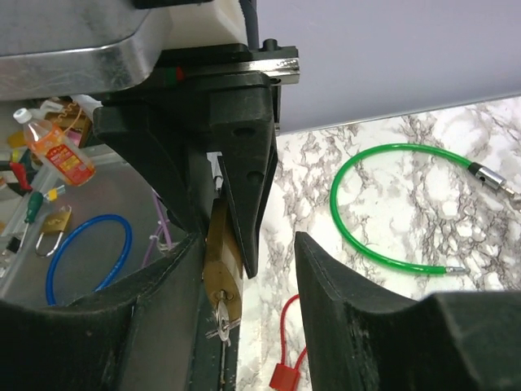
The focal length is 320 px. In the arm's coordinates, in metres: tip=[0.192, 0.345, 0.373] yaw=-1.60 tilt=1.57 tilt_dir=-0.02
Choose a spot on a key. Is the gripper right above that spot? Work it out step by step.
Key: pixel (221, 322)
Going straight down, the gripper lands at: (249, 239)
Error right in the picture ≈ -0.023 m
Error up in the picture ≈ -0.025 m
Picture right, in the arm's axes = (cos(yaw), sin(yaw)) = (cos(-1.60), sin(-1.60)) = (-0.029, -1.000)
Picture up, in the arm's axes = (-sin(yaw), cos(yaw)) = (1.000, -0.029)
Move = error right · picture right + error up · picture up = -0.023 · (-0.029, -1.000) + (-0.025) · (1.000, -0.029) = (-0.024, 0.024) m
Target = tip + move = (0.192, 0.345) + (-0.024, 0.024) = (0.168, 0.369) m
Distance to move = √((-0.024)² + 0.024²) = 0.034 m
Lined up (within 0.02 m)? 0.034 ≥ 0.02, so no
